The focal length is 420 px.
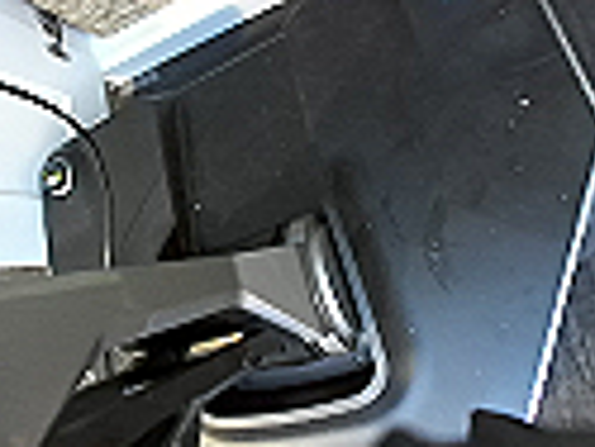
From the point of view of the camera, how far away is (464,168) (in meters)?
0.386

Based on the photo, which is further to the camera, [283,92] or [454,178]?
[283,92]

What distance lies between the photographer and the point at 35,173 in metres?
0.618

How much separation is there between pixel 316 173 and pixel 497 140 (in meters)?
0.176

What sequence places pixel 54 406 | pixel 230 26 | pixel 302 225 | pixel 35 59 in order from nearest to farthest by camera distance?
pixel 54 406 → pixel 302 225 → pixel 35 59 → pixel 230 26

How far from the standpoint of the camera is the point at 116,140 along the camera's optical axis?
545mm

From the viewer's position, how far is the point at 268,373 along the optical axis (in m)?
0.462

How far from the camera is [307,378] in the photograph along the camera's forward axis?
44.8 cm

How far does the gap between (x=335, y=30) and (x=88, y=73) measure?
543mm

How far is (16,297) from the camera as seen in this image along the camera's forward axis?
12.5cm

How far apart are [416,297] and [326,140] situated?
0.180 m

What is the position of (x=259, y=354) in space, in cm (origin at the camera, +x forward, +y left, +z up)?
(26.8, 2.5, -8.5)

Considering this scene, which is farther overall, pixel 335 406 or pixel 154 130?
pixel 154 130

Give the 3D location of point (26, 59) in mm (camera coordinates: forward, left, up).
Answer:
(644, 443, 269)

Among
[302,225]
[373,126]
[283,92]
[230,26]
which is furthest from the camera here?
[230,26]

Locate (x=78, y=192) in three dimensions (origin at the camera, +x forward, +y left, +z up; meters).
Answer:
(0.556, 0.305, 0.043)

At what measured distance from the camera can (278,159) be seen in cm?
48.5

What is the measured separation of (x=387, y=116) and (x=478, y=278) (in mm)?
173

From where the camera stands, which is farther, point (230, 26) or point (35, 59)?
point (230, 26)

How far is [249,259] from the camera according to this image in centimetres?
27.5

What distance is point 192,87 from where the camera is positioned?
0.569m

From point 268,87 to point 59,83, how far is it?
0.428 meters

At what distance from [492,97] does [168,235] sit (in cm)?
36.9
